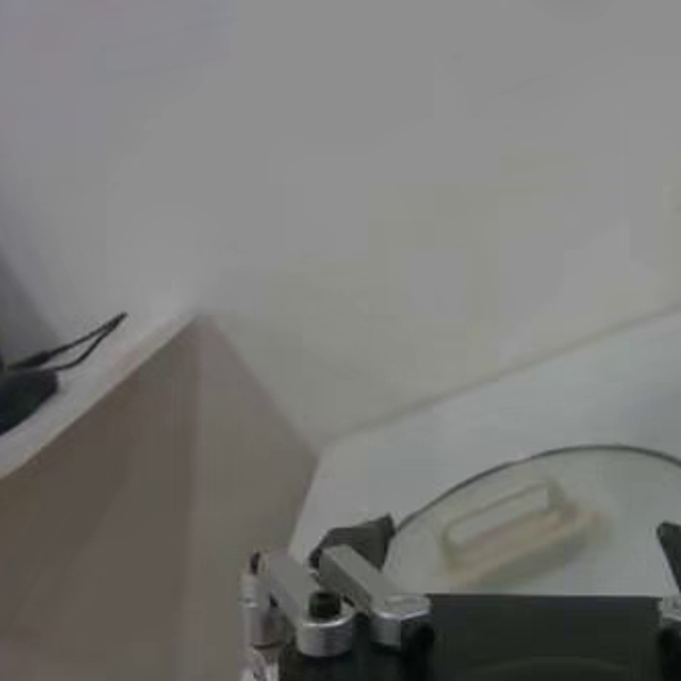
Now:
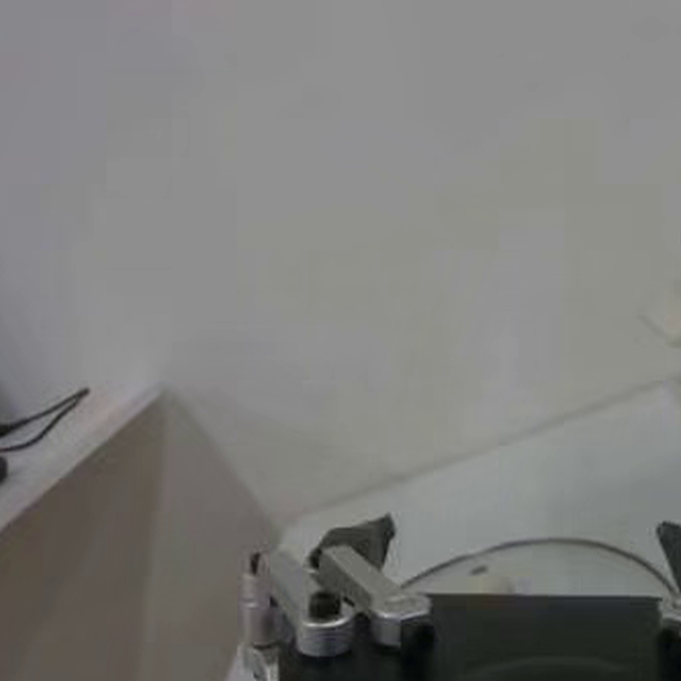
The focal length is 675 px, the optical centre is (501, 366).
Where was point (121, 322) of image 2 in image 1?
[154, 247]
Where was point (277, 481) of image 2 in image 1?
[312, 404]
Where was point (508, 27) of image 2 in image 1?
out of view
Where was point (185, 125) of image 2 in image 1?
[208, 42]
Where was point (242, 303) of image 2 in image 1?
[272, 226]
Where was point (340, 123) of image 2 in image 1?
[365, 35]
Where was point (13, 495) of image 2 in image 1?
[63, 409]
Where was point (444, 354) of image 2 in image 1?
[475, 274]
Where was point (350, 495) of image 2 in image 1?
[384, 418]
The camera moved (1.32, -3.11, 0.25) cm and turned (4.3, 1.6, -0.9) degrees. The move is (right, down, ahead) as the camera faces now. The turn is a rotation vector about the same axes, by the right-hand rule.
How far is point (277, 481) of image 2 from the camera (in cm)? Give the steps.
Same point in image 1: (312, 404)
Lens distortion: small
Without the rotation = (312, 404) rotated by (-4.3, -1.6, 0.9) degrees = (289, 452)
Disparity in y = 452 - 481 = -29 px
Pixels from centre = 452 - 366 = 86 px
Depth = (focal length · move down - pixels from centre · move ahead) / disparity = (675 · (-3.11) - 86 · 0.25) / (-29) = (-2099.25 - 21.5) / (-29) = -2120.75 / (-29) = 73.1 cm
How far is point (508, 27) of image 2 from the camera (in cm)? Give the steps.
Same point in image 1: out of view, so can't triangulate
Estimated depth ≈ 62.0 cm
